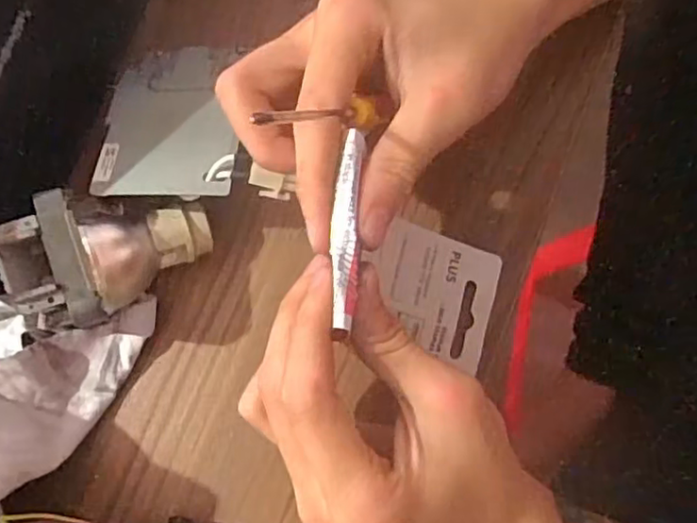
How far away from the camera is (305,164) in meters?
0.222

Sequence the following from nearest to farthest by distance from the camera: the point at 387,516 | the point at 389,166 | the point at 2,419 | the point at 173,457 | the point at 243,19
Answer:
the point at 387,516 → the point at 389,166 → the point at 2,419 → the point at 173,457 → the point at 243,19

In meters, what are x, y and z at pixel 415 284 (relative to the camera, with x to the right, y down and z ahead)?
(0.031, 0.011, 0.295)

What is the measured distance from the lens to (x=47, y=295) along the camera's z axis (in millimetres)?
252

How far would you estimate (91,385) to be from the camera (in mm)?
300

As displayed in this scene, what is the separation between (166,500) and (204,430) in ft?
0.121

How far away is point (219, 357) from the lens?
30.8 cm

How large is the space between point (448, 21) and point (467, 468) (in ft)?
0.523

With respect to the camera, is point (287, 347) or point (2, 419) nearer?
point (287, 347)

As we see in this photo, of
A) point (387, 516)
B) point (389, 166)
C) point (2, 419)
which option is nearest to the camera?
point (387, 516)

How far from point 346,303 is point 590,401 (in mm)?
405

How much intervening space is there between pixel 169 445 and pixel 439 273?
6.02 inches

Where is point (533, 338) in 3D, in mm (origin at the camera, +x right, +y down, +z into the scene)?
(169, 70, 593)

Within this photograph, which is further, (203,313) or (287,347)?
(203,313)

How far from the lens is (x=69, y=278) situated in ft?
0.841

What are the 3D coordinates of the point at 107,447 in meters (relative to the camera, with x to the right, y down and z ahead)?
(-0.122, 0.094, 0.314)

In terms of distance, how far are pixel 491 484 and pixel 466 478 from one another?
0.014 m

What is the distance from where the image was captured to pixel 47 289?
0.831 ft

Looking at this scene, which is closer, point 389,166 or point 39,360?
point 389,166

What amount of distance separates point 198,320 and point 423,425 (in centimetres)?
13.8

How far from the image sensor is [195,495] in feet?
0.969

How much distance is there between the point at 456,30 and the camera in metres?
0.233

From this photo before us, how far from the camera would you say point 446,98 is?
0.226 meters
